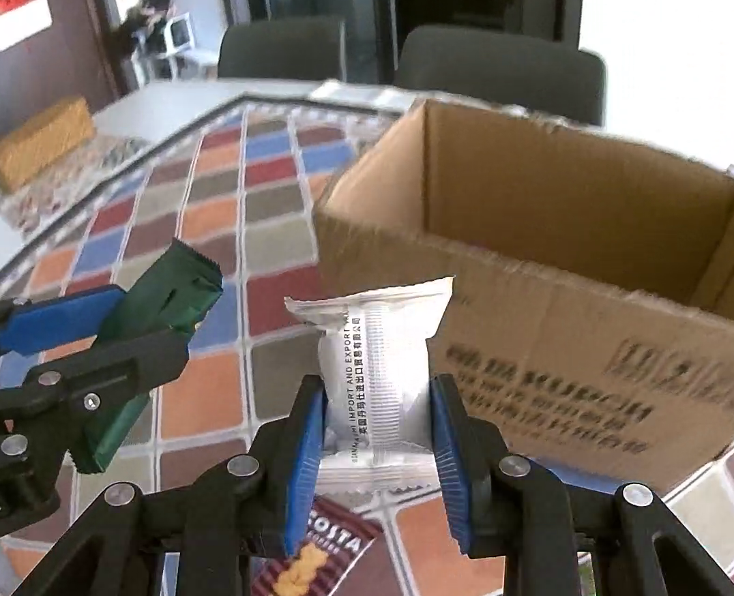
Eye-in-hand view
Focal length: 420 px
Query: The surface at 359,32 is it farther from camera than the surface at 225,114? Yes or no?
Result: yes
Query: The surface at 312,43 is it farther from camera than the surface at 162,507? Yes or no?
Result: yes
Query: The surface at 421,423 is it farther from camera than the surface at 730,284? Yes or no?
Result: no
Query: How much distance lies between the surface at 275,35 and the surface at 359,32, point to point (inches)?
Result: Roughly 32.8 in in a straight line.
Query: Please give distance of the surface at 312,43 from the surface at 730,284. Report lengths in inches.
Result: They're about 35.5 in apart.
